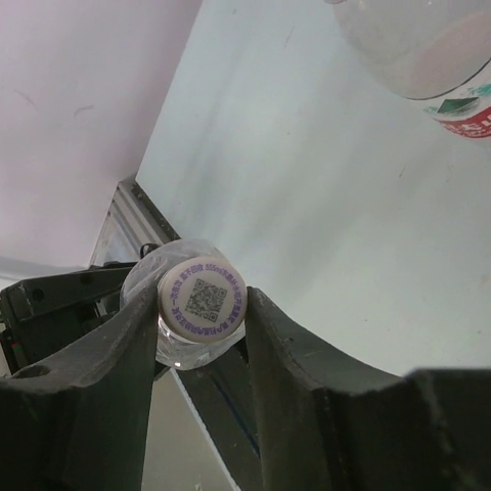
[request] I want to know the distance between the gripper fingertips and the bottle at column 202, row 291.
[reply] 0.016 meters
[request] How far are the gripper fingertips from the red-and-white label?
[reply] 0.205 meters
